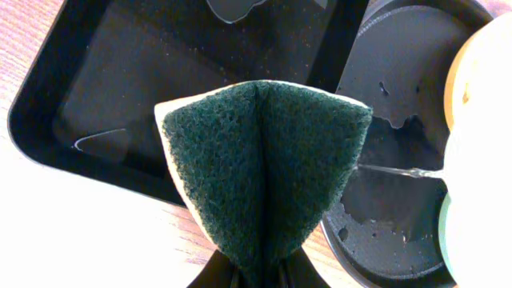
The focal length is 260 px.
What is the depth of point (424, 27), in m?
0.302
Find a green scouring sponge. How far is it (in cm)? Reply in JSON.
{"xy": [232, 152], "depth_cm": 7.1}
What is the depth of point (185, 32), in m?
0.202
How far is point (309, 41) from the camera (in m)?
0.245
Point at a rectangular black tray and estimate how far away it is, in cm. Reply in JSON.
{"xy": [136, 53], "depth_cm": 19.0}
